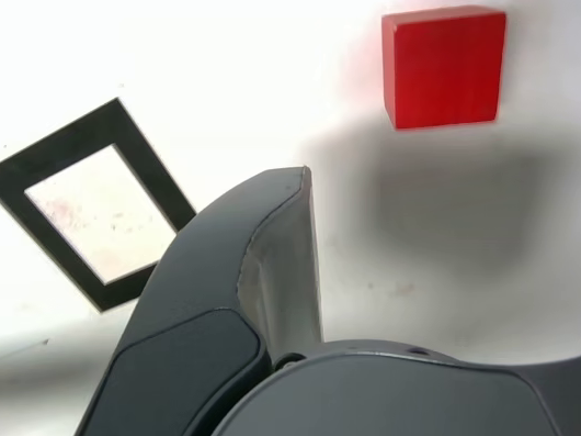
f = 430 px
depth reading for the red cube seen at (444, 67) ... 15.6 centimeters
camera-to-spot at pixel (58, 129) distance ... 21.8 centimeters
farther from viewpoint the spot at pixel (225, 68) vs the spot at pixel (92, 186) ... the spot at pixel (92, 186)
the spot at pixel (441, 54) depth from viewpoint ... 15.4 centimeters
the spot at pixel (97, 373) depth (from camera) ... 30.8 centimeters
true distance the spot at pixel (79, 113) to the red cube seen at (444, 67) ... 17.2 centimeters
